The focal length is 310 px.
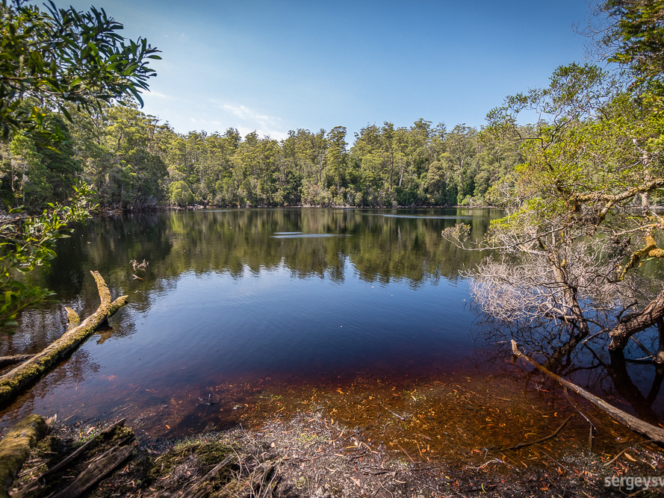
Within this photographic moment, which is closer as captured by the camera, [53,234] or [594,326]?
[53,234]

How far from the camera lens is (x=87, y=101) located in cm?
329

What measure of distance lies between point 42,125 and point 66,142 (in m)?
0.71

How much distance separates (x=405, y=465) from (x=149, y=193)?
7408 cm

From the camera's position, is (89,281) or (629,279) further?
(89,281)

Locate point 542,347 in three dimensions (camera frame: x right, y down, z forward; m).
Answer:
(7.04, 3.30, 10.43)

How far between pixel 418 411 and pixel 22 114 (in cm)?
820

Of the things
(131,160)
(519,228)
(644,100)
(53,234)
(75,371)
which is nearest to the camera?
(53,234)

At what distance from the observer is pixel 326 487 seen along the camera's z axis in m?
4.82

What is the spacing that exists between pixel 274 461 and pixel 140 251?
25.7 metres

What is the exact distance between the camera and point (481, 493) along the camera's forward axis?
4775mm

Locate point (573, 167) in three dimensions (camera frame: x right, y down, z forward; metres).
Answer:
(6.55, -2.21, 8.45)

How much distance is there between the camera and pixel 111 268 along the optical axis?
2026cm

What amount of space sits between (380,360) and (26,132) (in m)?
9.28

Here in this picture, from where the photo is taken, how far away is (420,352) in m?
10.2

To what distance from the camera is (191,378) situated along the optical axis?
8555 mm

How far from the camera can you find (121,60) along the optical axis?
3.19 m

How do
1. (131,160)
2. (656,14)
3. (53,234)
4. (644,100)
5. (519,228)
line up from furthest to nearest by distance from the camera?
1. (131,160)
2. (519,228)
3. (644,100)
4. (656,14)
5. (53,234)

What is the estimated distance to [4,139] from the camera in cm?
229

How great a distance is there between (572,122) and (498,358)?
729 cm

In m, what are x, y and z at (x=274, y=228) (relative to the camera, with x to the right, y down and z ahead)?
(-7.92, -2.77, 42.53)

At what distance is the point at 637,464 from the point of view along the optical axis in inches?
215

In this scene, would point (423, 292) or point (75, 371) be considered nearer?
point (75, 371)
